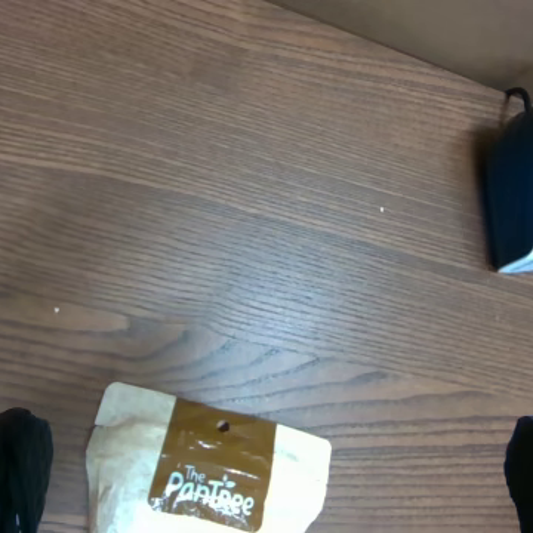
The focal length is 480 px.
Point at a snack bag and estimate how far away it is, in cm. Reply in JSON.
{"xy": [202, 468], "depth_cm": 28.6}
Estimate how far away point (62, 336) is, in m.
0.298
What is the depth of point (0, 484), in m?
0.083
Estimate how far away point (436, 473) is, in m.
0.353
